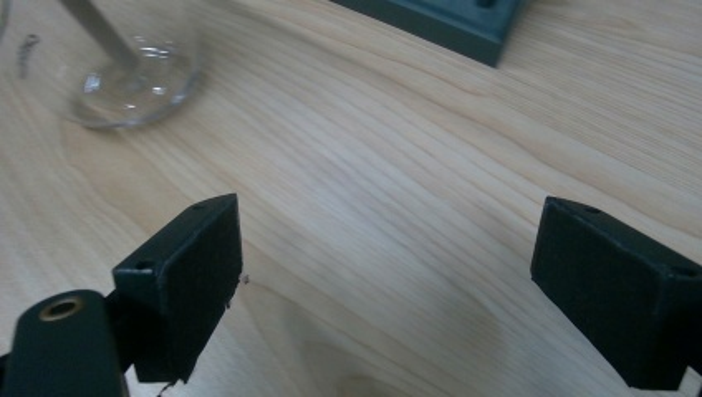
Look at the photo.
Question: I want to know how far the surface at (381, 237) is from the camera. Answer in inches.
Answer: 5 in

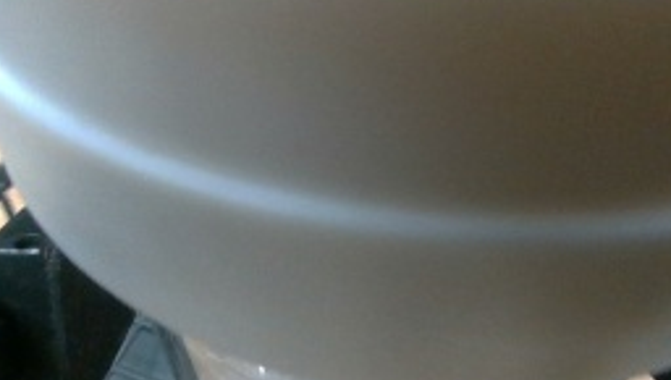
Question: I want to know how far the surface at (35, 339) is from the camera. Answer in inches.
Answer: 3 in

